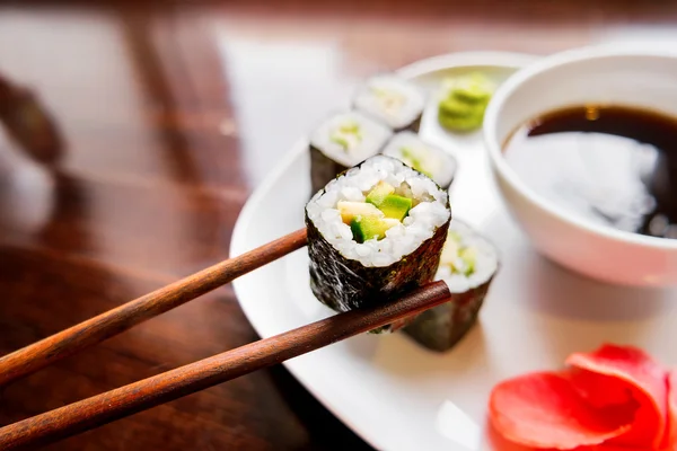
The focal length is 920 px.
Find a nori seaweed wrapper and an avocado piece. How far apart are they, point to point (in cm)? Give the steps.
Nori seaweed wrapper: pixel (370, 280), depth ≈ 18.3 cm
Avocado piece: pixel (370, 228), depth ≈ 18.5 cm
Offset in the image plane ≈ 1.0 cm
Depth offset = 18.5 - 18.3 = 0.2 cm
Distance = √(offset in the image plane² + depth offset²) = √(1.0² + 0.2²) = 1.0 cm
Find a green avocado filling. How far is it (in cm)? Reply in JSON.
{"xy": [375, 212], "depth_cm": 18.7}
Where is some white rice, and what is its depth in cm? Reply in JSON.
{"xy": [396, 233], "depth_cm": 18.4}
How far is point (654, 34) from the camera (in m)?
0.33
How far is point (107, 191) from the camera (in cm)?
29.3
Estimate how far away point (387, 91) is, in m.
0.29
